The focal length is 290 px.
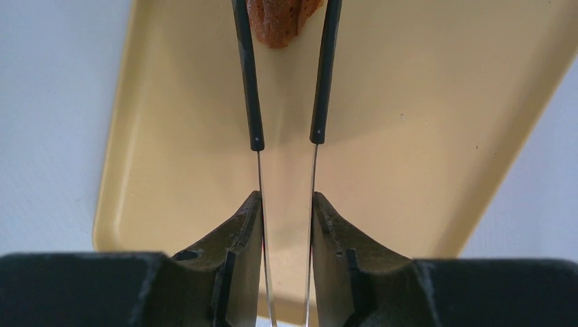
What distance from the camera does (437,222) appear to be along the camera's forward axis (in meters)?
0.195

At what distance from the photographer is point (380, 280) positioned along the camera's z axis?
0.045 meters

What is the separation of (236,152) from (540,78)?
18.2 cm

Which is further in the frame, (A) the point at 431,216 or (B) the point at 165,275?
(A) the point at 431,216

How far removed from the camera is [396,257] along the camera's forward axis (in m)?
0.072

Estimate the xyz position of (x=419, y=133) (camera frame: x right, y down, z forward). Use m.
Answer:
(0.076, -0.018, 0.175)

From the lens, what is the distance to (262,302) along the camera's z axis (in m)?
0.209

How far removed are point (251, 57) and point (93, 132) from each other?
0.106 m

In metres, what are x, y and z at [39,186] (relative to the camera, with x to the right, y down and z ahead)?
(-0.152, 0.014, 0.175)

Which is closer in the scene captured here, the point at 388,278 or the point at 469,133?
the point at 388,278

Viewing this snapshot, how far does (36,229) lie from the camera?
0.183 metres

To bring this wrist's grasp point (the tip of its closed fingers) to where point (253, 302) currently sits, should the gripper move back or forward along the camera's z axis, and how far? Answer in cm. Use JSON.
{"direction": "back", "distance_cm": 5.3}

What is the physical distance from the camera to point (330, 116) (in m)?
0.169

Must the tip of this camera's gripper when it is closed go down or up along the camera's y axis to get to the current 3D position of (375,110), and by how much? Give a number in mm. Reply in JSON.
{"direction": "up", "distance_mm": 48}

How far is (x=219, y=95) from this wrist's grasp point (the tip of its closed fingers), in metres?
0.068

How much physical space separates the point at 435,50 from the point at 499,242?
14.2 cm

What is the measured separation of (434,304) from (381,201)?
0.163m

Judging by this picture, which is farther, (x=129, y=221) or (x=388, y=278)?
(x=129, y=221)

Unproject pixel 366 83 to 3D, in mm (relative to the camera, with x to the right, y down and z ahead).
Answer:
(42, -45, 164)

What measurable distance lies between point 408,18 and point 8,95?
0.720 ft

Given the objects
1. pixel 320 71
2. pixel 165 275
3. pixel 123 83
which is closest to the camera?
pixel 165 275

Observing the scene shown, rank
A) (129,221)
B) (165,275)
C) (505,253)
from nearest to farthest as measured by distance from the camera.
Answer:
(165,275)
(129,221)
(505,253)

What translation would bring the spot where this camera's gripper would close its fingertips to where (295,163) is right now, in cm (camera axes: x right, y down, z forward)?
(0.4, -1.7, 2.8)

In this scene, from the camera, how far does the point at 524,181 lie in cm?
19.0

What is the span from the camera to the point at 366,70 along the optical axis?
162 mm

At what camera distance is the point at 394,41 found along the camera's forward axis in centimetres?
15.8

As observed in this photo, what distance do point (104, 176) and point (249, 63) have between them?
0.112 metres
